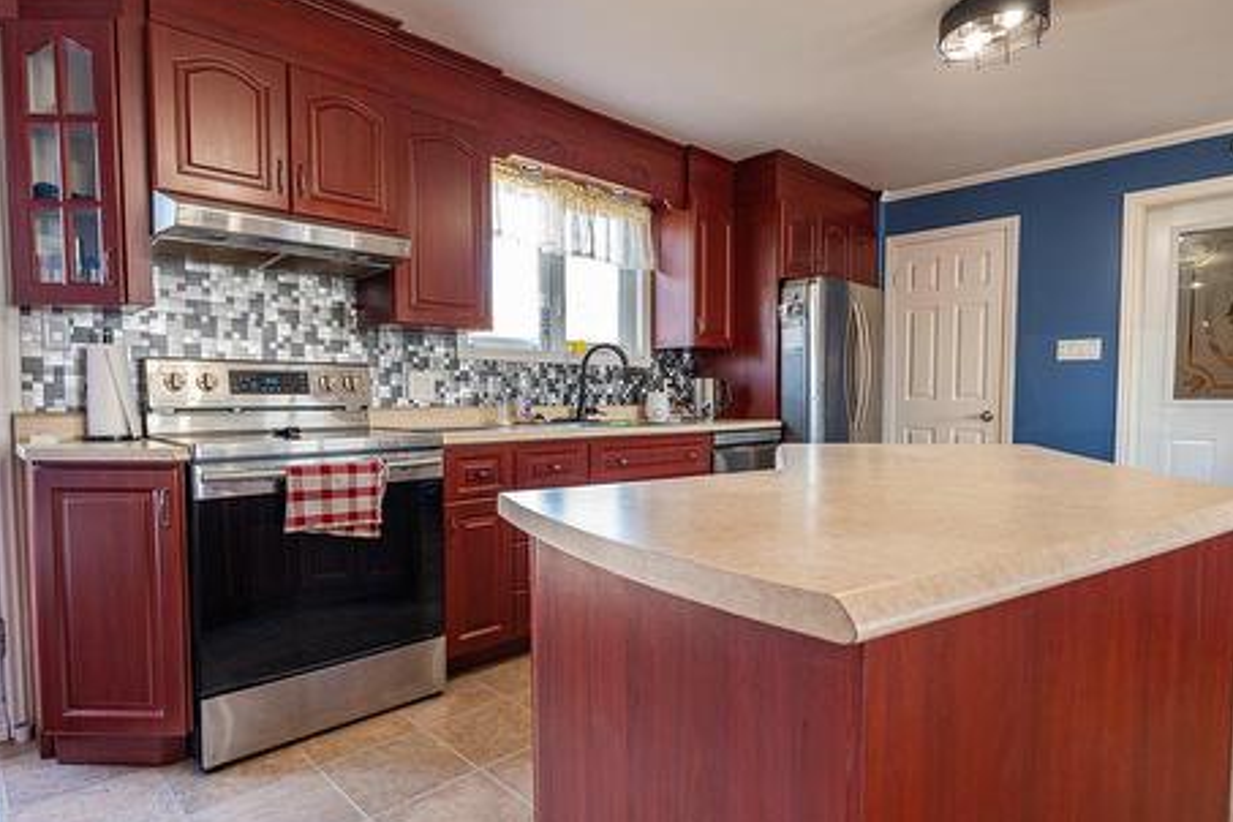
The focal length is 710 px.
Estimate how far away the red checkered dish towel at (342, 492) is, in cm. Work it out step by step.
Edges: (285, 498), (384, 498)
Real size ≈ 29.3 cm
Size in the image = 384 - 285 = 99 px
Distance from the camera = focal length × real size / size in the image = 710 × 29.3 / 99 = 210.1 cm
